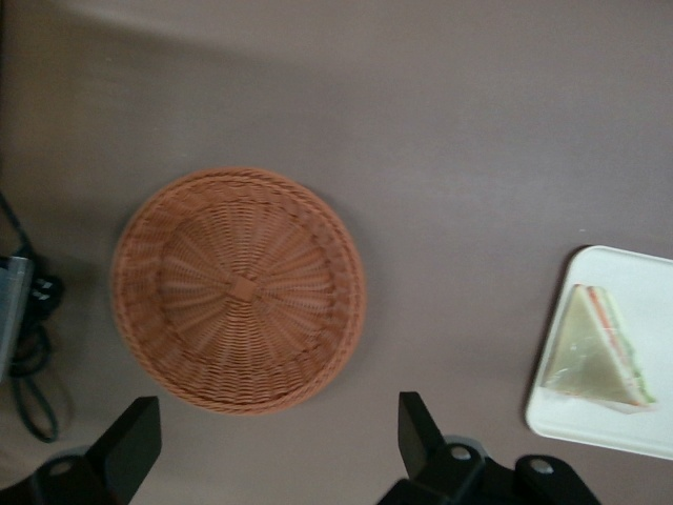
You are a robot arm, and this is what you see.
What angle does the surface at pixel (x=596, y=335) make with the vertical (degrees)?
89
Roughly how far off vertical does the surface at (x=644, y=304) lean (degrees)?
90
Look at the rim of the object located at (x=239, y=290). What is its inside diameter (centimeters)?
27.5
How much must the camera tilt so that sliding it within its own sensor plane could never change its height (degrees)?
8
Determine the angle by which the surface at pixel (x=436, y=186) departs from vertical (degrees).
90
